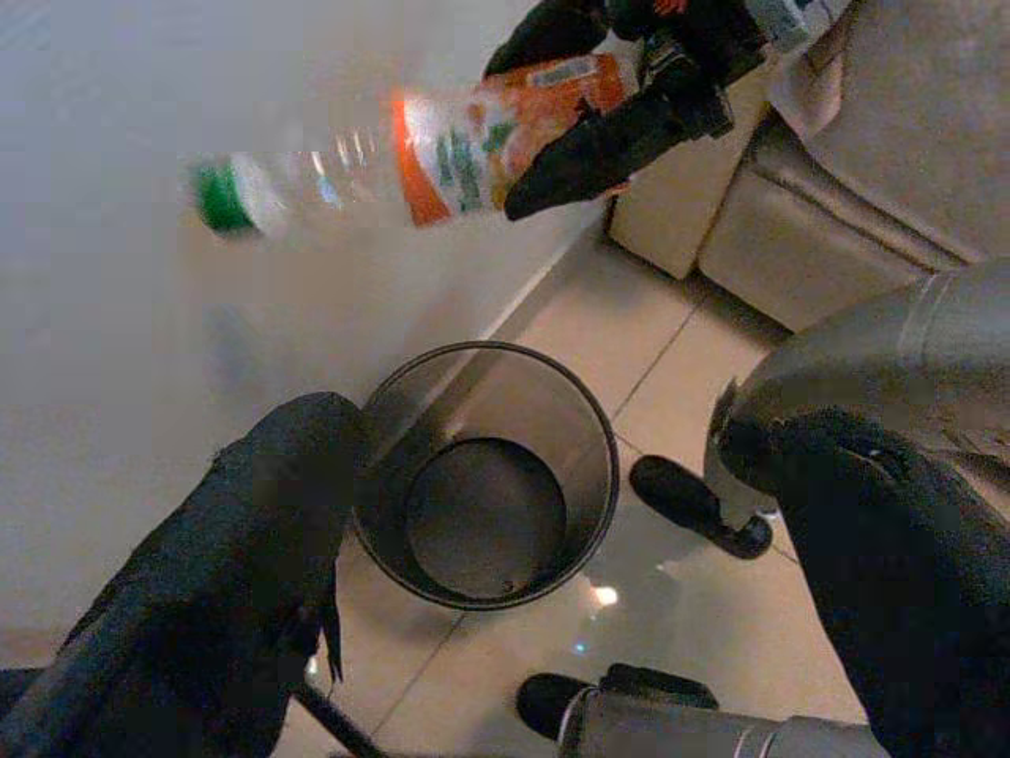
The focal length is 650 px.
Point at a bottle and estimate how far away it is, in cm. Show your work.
Position in the image: (447, 157)
Endpoints: (406, 94), (432, 224)
Span in pixels = √((432 - 406)² + (224 - 94)²) = 133 px
True span ≈ 5.0 cm
Distance = focal length × true span / span in pixels = 650 × 5.0 / 133 = 24.4 cm
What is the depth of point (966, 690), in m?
0.061
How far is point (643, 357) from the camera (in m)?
0.897
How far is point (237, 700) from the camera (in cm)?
6.5
